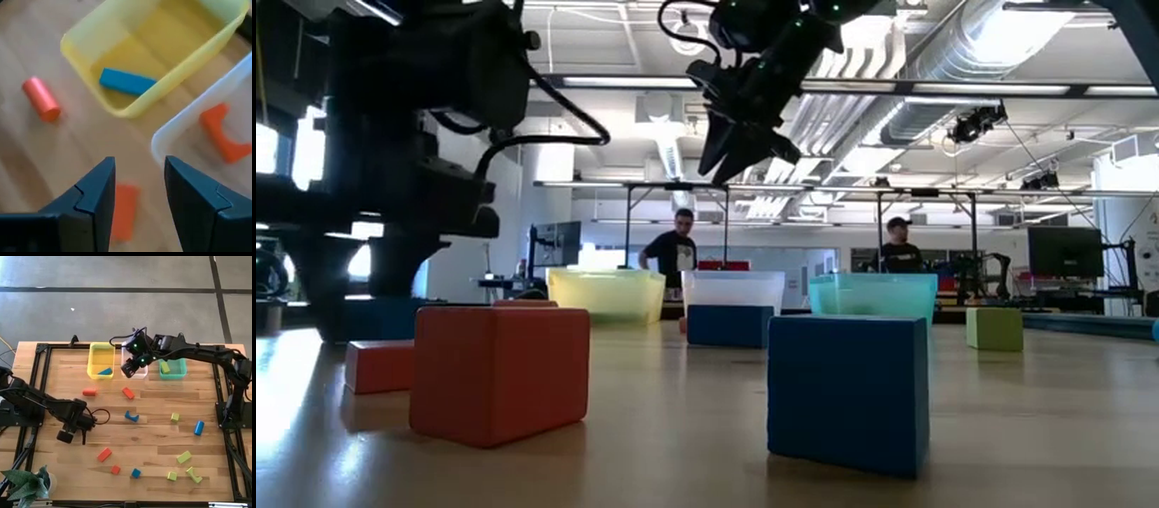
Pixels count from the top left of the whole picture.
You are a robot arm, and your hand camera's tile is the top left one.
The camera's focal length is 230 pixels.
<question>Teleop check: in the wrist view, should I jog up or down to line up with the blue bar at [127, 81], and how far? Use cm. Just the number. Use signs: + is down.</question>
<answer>-0.7</answer>
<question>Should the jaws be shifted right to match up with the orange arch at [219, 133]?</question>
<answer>yes</answer>
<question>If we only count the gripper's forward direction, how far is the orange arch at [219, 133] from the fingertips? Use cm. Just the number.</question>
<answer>14.3</answer>
